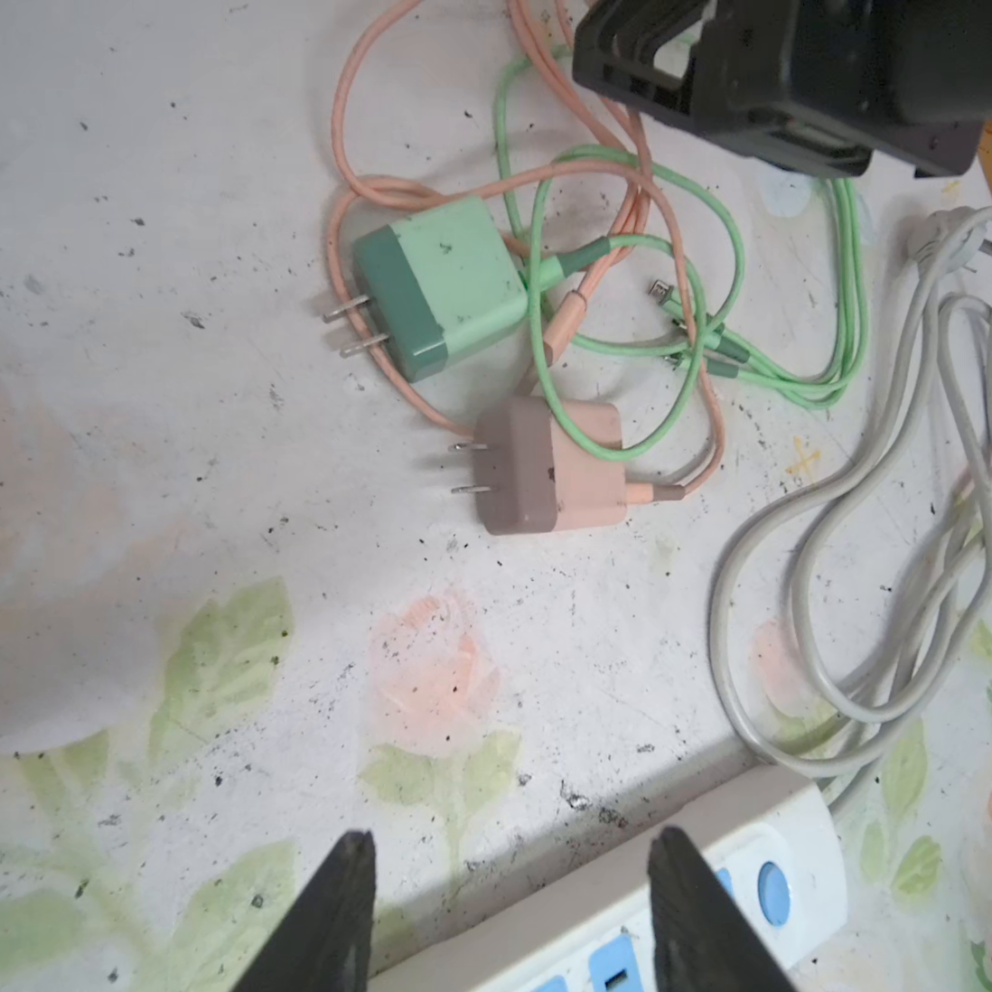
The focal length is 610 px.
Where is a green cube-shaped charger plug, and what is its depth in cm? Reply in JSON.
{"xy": [437, 273], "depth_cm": 18.9}
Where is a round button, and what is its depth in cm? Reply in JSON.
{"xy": [774, 886], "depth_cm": 21.4}
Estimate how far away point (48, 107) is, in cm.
17.6
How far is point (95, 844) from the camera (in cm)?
15.8
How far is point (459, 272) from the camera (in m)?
0.19
